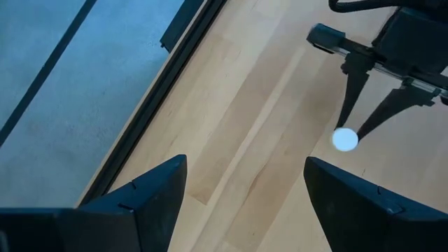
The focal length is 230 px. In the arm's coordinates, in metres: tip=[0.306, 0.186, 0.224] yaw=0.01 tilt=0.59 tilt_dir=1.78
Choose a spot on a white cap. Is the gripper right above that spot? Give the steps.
White cap: at (344, 139)
Going straight down, the gripper lands at: (254, 176)
Error right in the picture ≈ 0.104 m
Error up in the picture ≈ 0.040 m
Picture right, in the arm's axes = (cos(yaw), sin(yaw)) = (cos(0.01), sin(0.01)) = (1.000, 0.010)
Picture up, in the arm's axes = (-sin(yaw), cos(yaw)) = (-0.010, 1.000)
Move = error right × picture right + error up × picture up = 0.104 × (1.000, 0.010) + 0.040 × (-0.010, 1.000) = (0.104, 0.041) m
New position = tip + move = (0.306, 0.186) + (0.104, 0.041) = (0.410, 0.227) m
Length of the move = √(0.104² + 0.041²) = 0.112 m
Lined up (within 0.02 m)? 0.112 ≥ 0.02, so no
